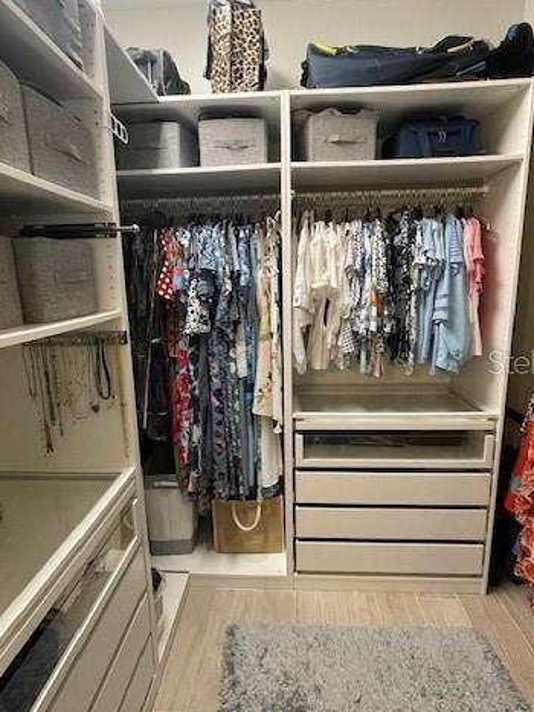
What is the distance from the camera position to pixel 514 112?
1.62 m

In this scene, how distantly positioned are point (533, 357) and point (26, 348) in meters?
2.10

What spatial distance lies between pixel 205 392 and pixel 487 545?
4.64 feet

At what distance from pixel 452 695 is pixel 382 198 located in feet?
6.50

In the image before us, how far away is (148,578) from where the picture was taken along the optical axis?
1.43 metres

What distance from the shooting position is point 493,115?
178 centimetres

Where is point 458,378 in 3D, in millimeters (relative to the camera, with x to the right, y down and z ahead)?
(989, 120, 2139)

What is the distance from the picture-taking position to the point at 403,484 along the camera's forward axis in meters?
1.79

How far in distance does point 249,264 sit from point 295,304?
254 mm

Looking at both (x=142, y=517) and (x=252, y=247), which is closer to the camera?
(x=142, y=517)

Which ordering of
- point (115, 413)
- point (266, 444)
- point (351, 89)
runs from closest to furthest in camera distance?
point (115, 413) < point (351, 89) < point (266, 444)

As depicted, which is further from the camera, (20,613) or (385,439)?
(385,439)

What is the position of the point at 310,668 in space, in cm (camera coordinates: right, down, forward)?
(16, 116, 152)

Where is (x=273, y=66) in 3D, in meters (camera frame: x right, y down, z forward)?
(0.03, -1.40, 2.01)

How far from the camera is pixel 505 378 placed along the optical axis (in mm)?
1706

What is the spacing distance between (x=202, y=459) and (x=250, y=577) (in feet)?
2.02

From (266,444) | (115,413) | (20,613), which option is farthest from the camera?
(266,444)

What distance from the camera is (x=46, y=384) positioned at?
129 centimetres

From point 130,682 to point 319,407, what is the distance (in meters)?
1.23

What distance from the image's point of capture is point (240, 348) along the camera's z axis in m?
1.79

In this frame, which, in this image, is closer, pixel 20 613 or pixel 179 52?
pixel 20 613

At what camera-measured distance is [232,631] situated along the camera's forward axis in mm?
1690

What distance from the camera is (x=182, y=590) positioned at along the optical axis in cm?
184
